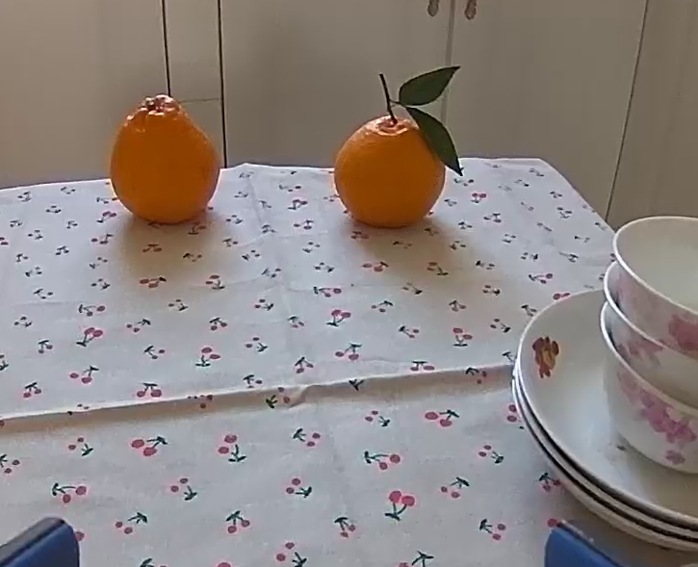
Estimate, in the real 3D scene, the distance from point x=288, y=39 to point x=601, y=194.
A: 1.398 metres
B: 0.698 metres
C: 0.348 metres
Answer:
B
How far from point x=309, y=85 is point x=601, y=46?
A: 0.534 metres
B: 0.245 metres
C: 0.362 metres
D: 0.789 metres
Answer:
A
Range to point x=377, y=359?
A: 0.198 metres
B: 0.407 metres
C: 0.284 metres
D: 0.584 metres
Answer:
B
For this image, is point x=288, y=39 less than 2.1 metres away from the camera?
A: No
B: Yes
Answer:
B
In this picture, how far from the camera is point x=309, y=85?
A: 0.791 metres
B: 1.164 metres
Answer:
B
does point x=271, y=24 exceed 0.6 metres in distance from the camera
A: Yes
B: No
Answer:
A
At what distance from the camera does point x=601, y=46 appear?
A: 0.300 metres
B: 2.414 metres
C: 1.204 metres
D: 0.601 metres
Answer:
C
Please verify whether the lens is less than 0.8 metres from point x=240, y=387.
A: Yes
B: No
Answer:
A
